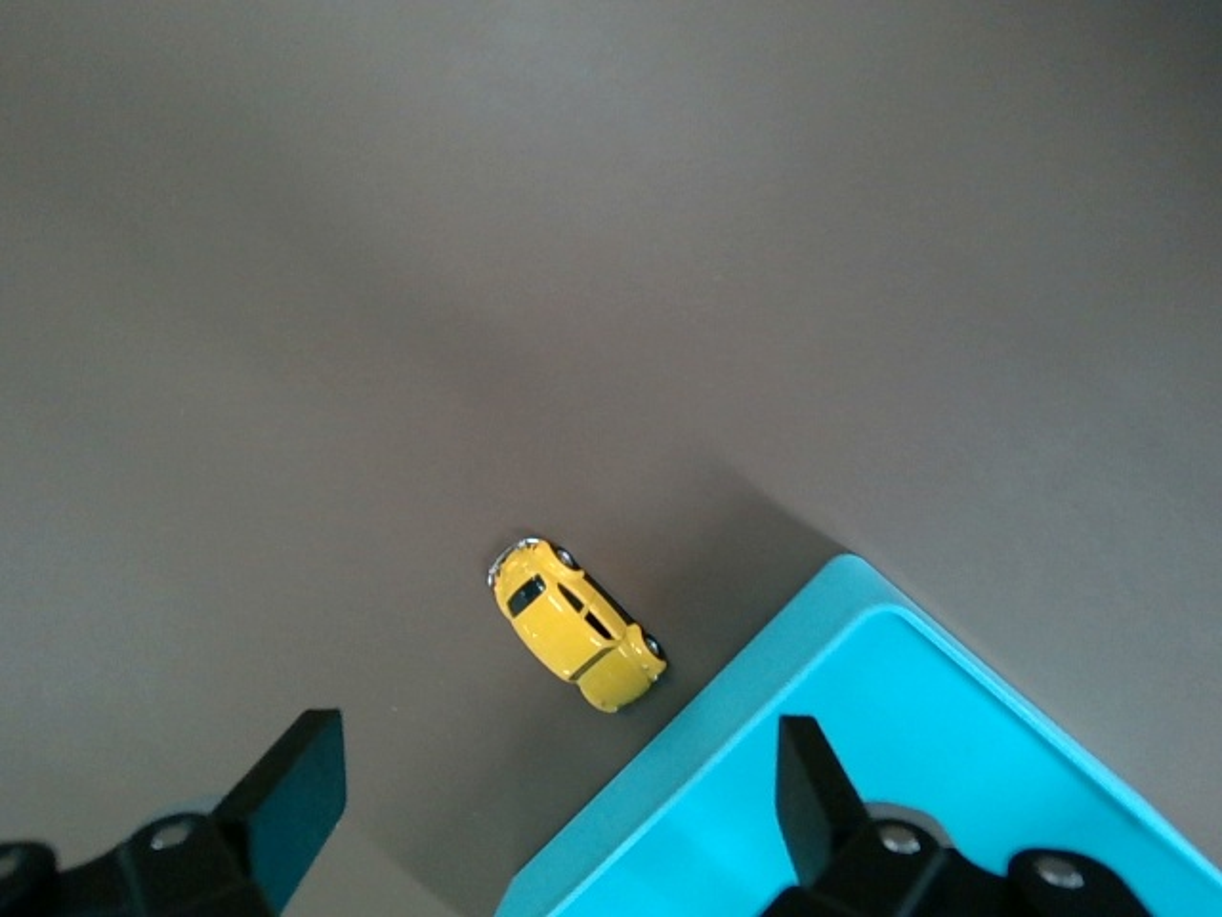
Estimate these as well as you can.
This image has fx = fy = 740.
Query: Can u tell how long the yellow beetle car is
(in cm)
Result: I make the yellow beetle car about 10.8 centimetres.
Query: Judging by the image, how wide do you think the yellow beetle car is, in cm?
Result: 4.8 centimetres
